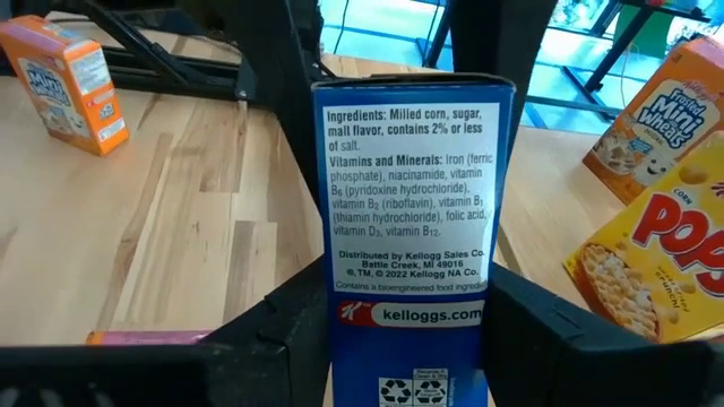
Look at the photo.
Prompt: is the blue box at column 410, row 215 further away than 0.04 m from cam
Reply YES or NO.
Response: YES

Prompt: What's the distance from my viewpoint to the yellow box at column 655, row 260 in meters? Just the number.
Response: 0.202

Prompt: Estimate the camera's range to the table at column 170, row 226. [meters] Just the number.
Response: 0.378

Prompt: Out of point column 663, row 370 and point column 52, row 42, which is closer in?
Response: point column 663, row 370

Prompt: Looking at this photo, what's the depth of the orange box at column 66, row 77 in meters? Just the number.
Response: 0.345

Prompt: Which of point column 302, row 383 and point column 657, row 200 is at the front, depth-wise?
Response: point column 302, row 383

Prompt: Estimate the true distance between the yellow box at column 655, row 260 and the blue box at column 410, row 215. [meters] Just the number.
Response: 0.196

